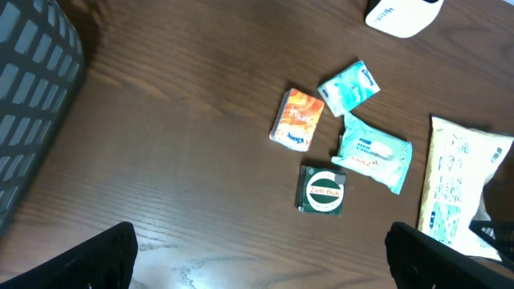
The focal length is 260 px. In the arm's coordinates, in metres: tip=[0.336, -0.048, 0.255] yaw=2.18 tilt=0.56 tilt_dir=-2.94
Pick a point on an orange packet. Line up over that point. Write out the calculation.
Orange packet: pixel (300, 109)
Where the gripper would land: (210, 180)
Gap right in the image ≈ 0.116 m
Gap up in the image ≈ 0.096 m
Image right, in the arm's axes = (cos(yaw), sin(yaw)) = (cos(2.18), sin(2.18)) = (-0.572, 0.820)
Image up, in the arm's axes = (-sin(yaw), cos(yaw)) = (-0.820, -0.572)
Move = gap right * image right + gap up * image up = 0.116 * (-0.572, 0.820) + 0.096 * (-0.820, -0.572) = (-0.145, 0.040) m
New position = tip + move = (0.336, -0.048) + (-0.145, 0.040) = (0.191, -0.008) m
Distance to move = sqrt((-0.145)^2 + 0.040^2) = 0.150 m
Lined up before moving (within 0.02 m)? 0.150 >= 0.02, so no
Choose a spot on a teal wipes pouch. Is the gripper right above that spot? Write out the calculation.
Teal wipes pouch: pixel (375, 153)
Where the gripper would land: (210, 180)
Gap right in the image ≈ 0.228 m
Gap up in the image ≈ 0.038 m
Image right, in the arm's axes = (cos(yaw), sin(yaw)) = (cos(2.18), sin(2.18)) = (-0.572, 0.820)
Image up, in the arm's axes = (-sin(yaw), cos(yaw)) = (-0.820, -0.572)
Move = gap right * image right + gap up * image up = 0.228 * (-0.572, 0.820) + 0.038 * (-0.820, -0.572) = (-0.162, 0.165) m
New position = tip + move = (0.336, -0.048) + (-0.162, 0.165) = (0.174, 0.117) m
Distance to move = sqrt((-0.162)^2 + 0.165^2) = 0.231 m
Lined up (within 0.02 m)? 0.231 >= 0.02, so no
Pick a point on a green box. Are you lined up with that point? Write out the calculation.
Green box: pixel (320, 191)
Where the gripper would land: (210, 180)
Gap right in the image ≈ 0.147 m
Gap up in the image ≈ -0.015 m
Image right, in the arm's axes = (cos(yaw), sin(yaw)) = (cos(2.18), sin(2.18)) = (-0.572, 0.820)
Image up, in the arm's axes = (-sin(yaw), cos(yaw)) = (-0.820, -0.572)
Move = gap right * image right + gap up * image up = 0.147 * (-0.572, 0.820) + (-0.015) * (-0.820, -0.572) = (-0.072, 0.129) m
New position = tip + move = (0.336, -0.048) + (-0.072, 0.129) = (0.264, 0.081) m
Distance to move = sqrt((-0.072)^2 + 0.129^2) = 0.148 m
Lined up (within 0.02 m)? 0.148 >= 0.02, so no
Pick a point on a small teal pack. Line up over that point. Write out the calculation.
Small teal pack: pixel (345, 91)
Where the gripper would land: (210, 180)
Gap right in the image ≈ 0.183 m
Gap up in the image ≈ 0.125 m
Image right, in the arm's axes = (cos(yaw), sin(yaw)) = (cos(2.18), sin(2.18)) = (-0.572, 0.820)
Image up, in the arm's axes = (-sin(yaw), cos(yaw)) = (-0.820, -0.572)
Move = gap right * image right + gap up * image up = 0.183 * (-0.572, 0.820) + 0.125 * (-0.820, -0.572) = (-0.207, 0.079) m
New position = tip + move = (0.336, -0.048) + (-0.207, 0.079) = (0.129, 0.031) m
Distance to move = sqrt((-0.207)^2 + 0.079^2) = 0.222 m
Lined up before moving (within 0.02 m)? 0.222 >= 0.02, so no
